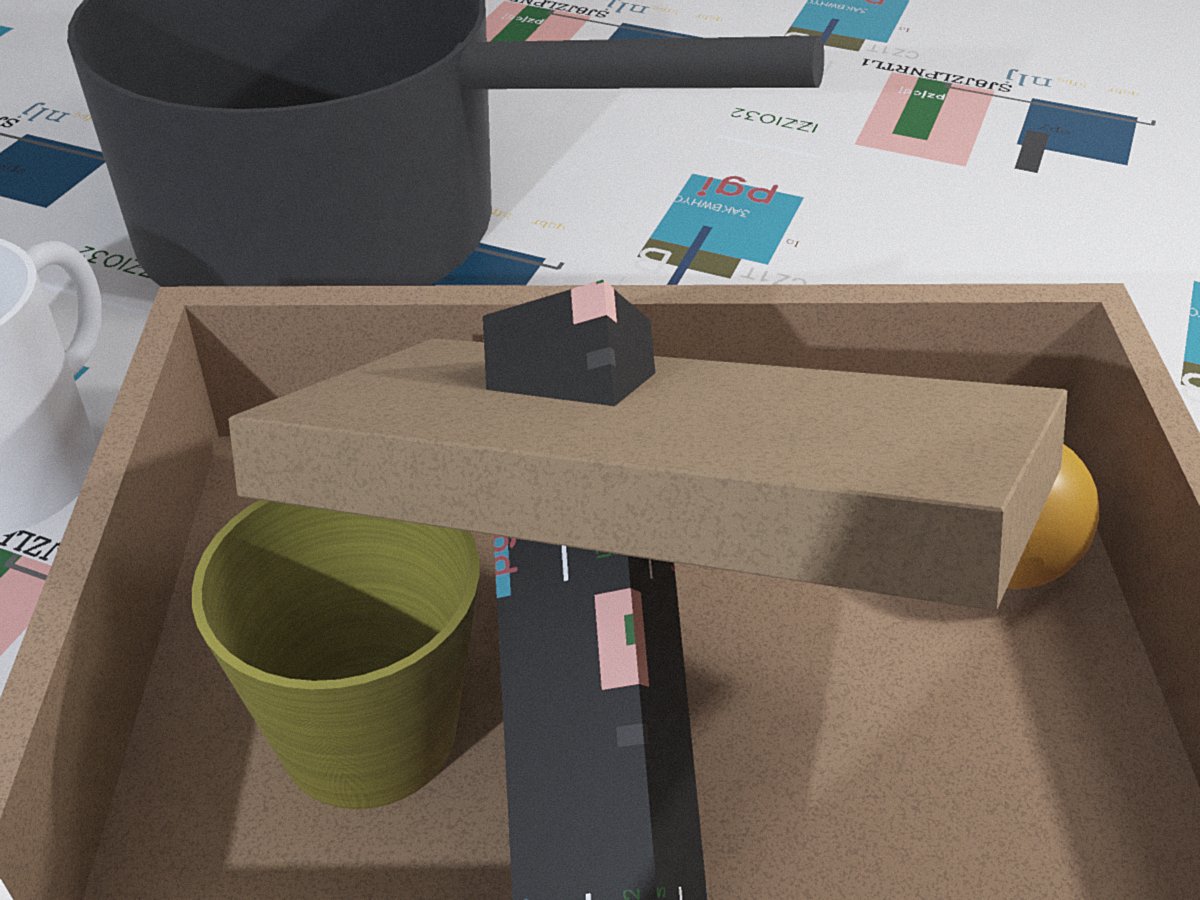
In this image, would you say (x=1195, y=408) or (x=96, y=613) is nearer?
(x=96, y=613)

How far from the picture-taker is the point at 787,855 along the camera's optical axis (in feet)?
1.434

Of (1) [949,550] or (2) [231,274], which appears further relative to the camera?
(2) [231,274]

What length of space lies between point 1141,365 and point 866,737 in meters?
0.182

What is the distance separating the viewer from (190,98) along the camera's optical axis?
0.741 metres

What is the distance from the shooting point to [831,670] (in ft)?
1.617

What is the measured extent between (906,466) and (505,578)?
0.134 meters

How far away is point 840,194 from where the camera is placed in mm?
738

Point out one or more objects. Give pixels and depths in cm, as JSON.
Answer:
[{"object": "mug", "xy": [42, 386], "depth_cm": 52.4}, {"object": "pot", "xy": [348, 157], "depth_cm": 59.8}]

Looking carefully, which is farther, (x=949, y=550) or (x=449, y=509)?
(x=449, y=509)

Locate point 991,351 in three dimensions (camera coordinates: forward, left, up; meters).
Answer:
(0.558, -0.165, 0.042)

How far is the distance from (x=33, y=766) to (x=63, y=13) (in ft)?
2.212

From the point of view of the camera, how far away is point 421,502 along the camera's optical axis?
395 millimetres

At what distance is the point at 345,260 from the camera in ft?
2.078

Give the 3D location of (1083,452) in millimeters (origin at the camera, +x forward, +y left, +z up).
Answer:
(561, -205, -1)

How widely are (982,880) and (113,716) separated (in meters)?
0.297

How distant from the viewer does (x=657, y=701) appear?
0.396 metres

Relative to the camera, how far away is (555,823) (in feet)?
1.268
